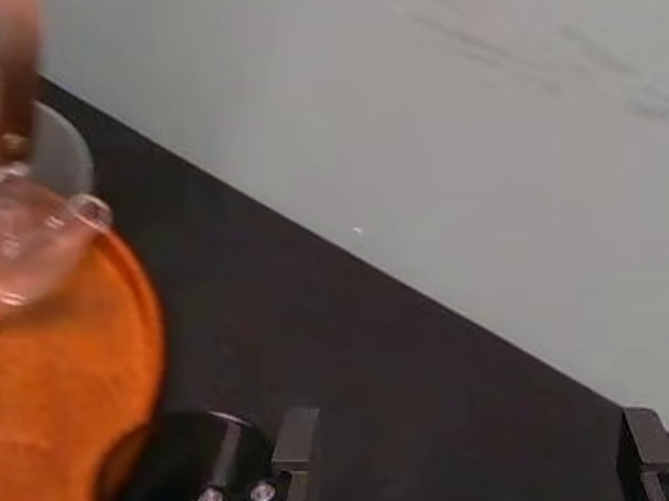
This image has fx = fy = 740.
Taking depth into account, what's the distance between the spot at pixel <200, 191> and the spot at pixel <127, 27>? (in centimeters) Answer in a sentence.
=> The spot at pixel <200, 191> and the spot at pixel <127, 27> are 14.3cm apart.
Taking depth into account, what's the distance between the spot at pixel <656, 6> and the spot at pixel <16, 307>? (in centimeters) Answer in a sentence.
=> The spot at pixel <656, 6> and the spot at pixel <16, 307> are 34.3cm apart.
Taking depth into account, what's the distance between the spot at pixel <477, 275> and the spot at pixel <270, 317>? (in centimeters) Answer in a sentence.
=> The spot at pixel <477, 275> and the spot at pixel <270, 317> are 13.5cm apart.
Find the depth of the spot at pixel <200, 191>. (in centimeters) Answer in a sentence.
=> From the viewpoint of this photo, the spot at pixel <200, 191> is 53.1cm away.
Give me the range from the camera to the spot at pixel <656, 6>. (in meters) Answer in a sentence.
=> The range from the camera to the spot at pixel <656, 6> is 0.360m.
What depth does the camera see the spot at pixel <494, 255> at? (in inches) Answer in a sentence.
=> The spot at pixel <494, 255> sits 18.1in from the camera.
